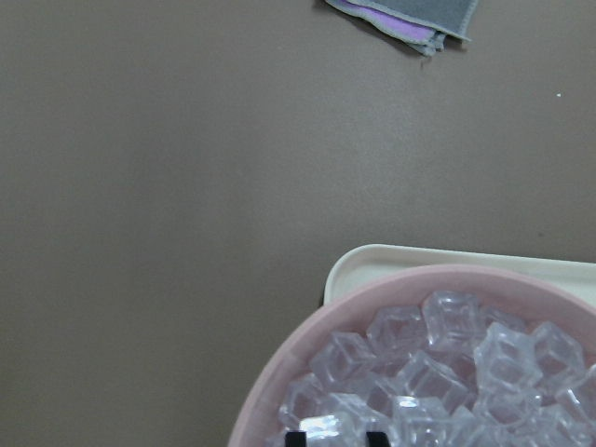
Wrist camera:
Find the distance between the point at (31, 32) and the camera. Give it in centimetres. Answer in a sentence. From the lens, the point at (31, 32) is about 35.4 cm away.
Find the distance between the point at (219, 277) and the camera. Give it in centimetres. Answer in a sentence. From the lens, the point at (219, 277) is about 28.6 cm away.
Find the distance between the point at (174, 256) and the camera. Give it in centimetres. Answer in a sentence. From the lens, the point at (174, 256) is about 29.1 cm away.
